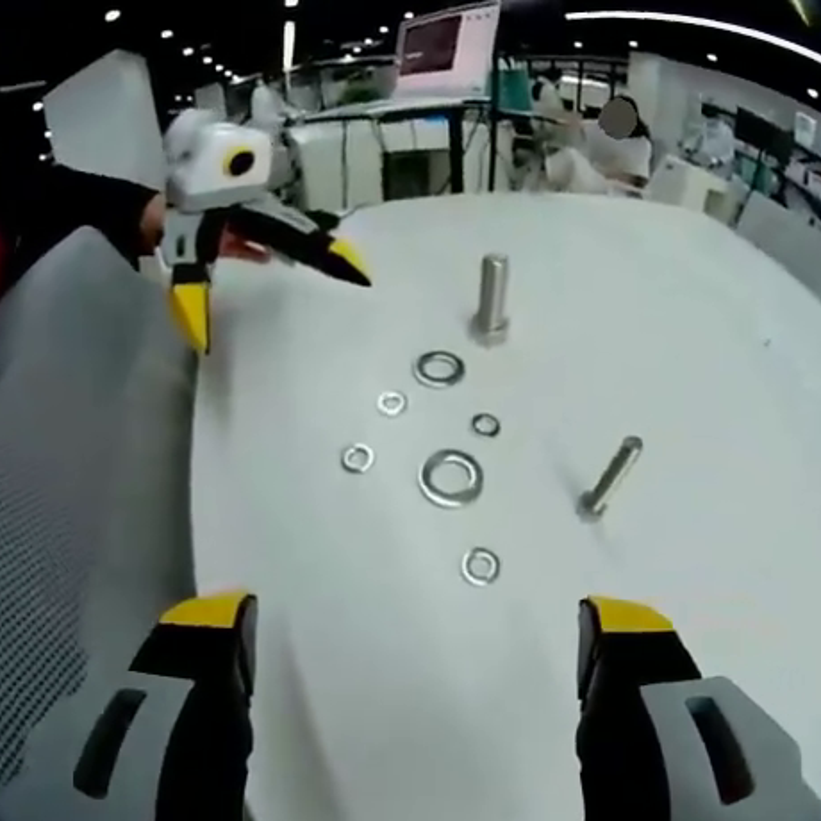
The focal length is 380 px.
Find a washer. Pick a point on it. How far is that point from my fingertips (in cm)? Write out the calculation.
Where the fingertips would meet: pixel (411, 610), depth ≈ 12.5 cm
Washer: pixel (441, 370), depth ≈ 26.4 cm
Ahead = object depth - fingertip depth = 26.4 - 12.5 = 13.9 cm
Right of the fingertips ≈ 2.6 cm
Down from the fingertips ≈ -10.9 cm
Straight-line distance = sqrt(ahead^2 + right^2 + down^2) = sqrt(13.9^2 + 2.6^2 + (-10.9)^2) = 17.9 cm
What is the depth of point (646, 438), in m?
0.22
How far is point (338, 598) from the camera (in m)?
0.17
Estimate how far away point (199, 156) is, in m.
0.17
